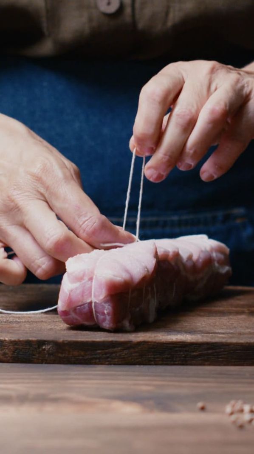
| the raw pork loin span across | 3 in |
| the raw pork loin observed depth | 33 in |
